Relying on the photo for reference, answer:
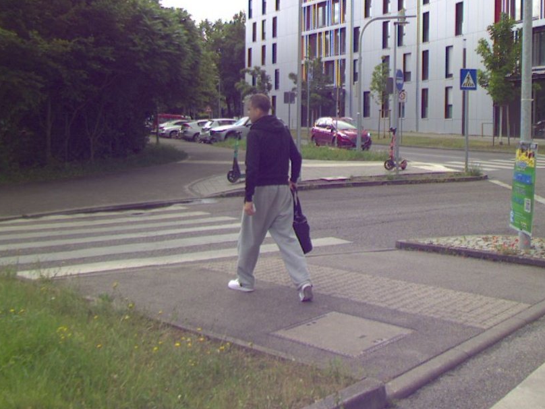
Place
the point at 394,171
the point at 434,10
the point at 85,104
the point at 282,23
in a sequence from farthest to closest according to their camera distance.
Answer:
the point at 282,23 > the point at 434,10 > the point at 85,104 > the point at 394,171

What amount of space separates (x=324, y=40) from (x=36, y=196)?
52.2 m

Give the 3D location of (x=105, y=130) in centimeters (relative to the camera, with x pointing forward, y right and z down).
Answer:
(2256, -560, -242)

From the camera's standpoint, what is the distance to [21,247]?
8.69 metres

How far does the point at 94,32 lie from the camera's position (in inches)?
736

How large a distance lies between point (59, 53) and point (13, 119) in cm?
247

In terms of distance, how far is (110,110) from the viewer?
73.2 ft

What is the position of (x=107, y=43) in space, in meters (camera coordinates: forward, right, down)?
(18.88, -4.71, -4.42)

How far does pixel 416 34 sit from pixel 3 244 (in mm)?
46477

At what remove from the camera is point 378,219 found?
10.9 m

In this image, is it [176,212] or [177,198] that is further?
[177,198]

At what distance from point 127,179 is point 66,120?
17.8 ft

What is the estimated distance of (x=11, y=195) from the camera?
14371mm

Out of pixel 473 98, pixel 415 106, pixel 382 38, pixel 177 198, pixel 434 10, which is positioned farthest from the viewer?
pixel 382 38

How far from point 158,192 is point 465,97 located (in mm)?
31370

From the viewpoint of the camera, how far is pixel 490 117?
138 ft

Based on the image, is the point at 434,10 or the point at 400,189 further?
the point at 434,10

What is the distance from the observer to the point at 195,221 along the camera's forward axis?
11077 millimetres

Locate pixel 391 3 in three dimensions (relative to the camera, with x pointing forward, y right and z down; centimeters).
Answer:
(5337, 979, -1590)

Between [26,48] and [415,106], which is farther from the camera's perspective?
[415,106]

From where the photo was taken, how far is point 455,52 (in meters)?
45.7

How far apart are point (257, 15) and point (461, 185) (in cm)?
6352

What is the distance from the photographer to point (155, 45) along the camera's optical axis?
18802 millimetres
